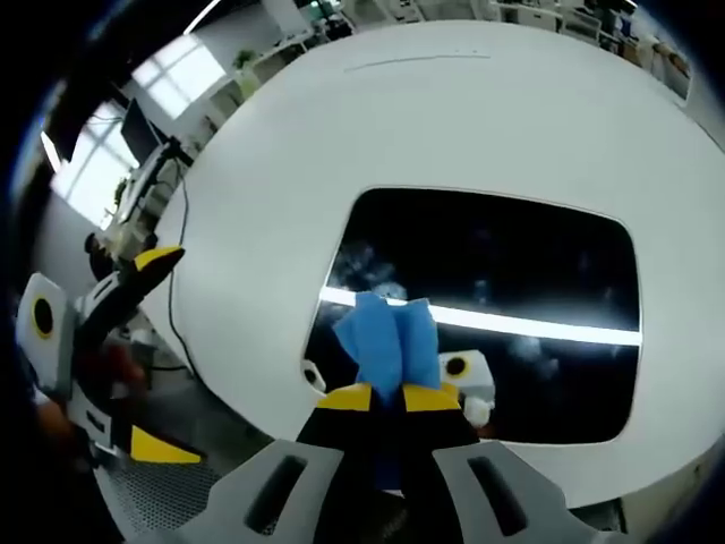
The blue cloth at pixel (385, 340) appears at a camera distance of 0.108m.
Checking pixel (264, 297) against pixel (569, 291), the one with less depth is pixel (569, 291).
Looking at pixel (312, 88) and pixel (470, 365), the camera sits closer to pixel (470, 365).
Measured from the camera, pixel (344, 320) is 0.128m away.
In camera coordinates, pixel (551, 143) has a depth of 0.154m.
